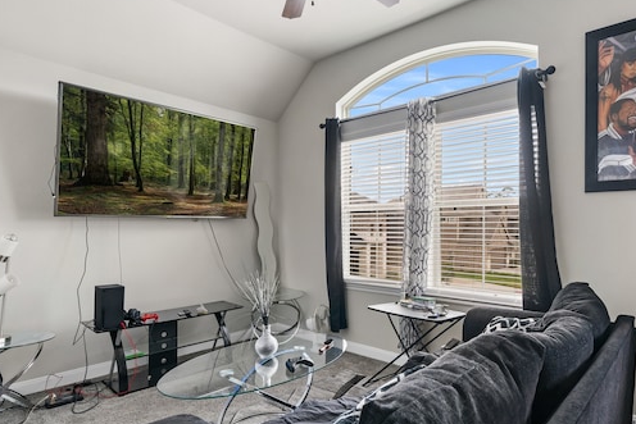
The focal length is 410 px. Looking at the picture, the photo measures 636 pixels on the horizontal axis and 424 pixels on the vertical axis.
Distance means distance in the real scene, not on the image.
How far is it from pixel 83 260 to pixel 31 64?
1528mm

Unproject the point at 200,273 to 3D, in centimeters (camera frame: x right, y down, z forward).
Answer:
(-118, 63, 427)

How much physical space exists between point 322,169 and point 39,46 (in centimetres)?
248

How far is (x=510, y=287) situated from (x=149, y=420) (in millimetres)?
2703

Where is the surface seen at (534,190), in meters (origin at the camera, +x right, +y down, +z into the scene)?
(1.47, -0.15, 2.69)

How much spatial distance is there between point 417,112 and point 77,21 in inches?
104

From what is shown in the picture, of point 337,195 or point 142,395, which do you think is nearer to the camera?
point 142,395

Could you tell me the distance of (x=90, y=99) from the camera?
129 inches

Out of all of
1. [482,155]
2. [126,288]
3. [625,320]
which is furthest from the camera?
[126,288]

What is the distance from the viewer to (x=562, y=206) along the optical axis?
2676mm

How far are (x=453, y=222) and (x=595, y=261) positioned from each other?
3.63ft

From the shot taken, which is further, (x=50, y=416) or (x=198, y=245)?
(x=198, y=245)

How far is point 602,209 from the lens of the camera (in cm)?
250

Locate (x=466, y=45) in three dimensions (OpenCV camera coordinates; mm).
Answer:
(1193, -1331, 3290)

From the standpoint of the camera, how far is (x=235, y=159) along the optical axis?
4237mm

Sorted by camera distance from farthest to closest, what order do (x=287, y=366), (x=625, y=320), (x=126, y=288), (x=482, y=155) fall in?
(x=126, y=288) → (x=482, y=155) → (x=287, y=366) → (x=625, y=320)

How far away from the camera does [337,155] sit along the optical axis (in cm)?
413

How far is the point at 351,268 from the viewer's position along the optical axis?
418 cm

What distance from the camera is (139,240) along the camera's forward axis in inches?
153

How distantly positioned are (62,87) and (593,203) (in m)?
3.71

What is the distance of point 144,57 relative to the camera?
366 cm

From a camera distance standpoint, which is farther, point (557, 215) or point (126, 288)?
point (126, 288)

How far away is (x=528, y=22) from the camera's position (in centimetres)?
290
